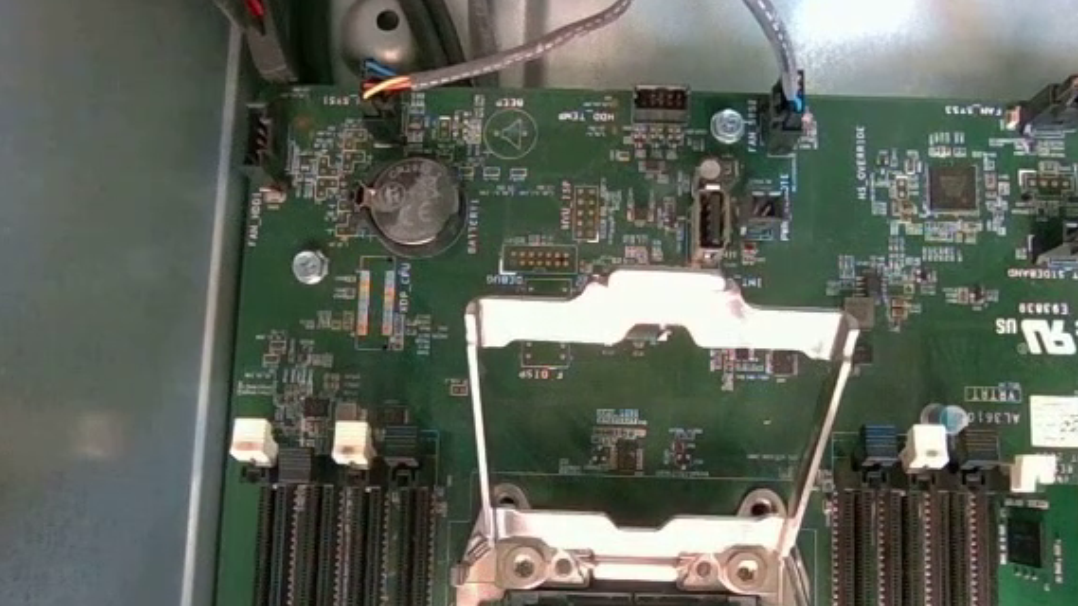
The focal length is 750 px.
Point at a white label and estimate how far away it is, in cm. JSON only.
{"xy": [1058, 417], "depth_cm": 16.5}
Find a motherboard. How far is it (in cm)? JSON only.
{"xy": [999, 531], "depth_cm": 15.6}
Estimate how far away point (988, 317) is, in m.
0.17
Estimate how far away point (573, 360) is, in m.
0.17
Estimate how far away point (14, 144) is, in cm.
10.7
